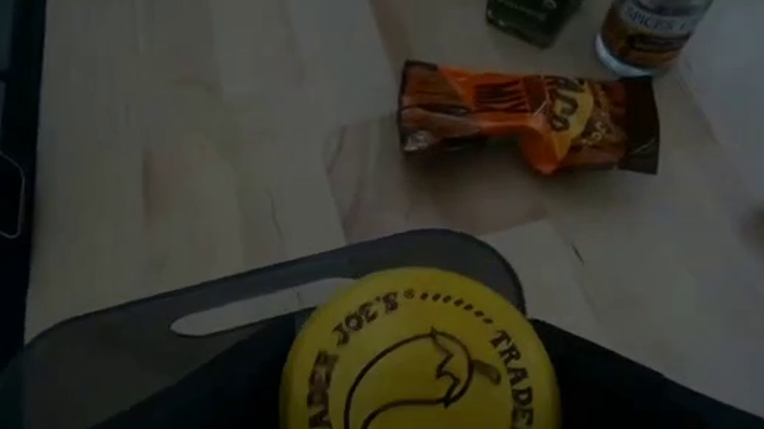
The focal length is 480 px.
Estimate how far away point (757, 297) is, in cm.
19.6
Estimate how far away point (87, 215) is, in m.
0.237
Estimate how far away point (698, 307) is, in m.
0.196
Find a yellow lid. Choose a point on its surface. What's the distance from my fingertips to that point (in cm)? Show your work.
Where the fingertips would meet: pixel (415, 335), depth: about 10.9 cm
Yellow lid: pixel (419, 391), depth: about 7.5 cm
Forward = object depth - fingertip depth = 7.5 - 10.9 = -3.4 cm
Right of the fingertips: about -0.3 cm
Down from the fingertips: about 0.3 cm
Distance = sqrt(forward^2 + right^2 + down^2) = sqrt((-3.4)^2 + (-0.3)^2 + 0.3^2) = 3.4 cm
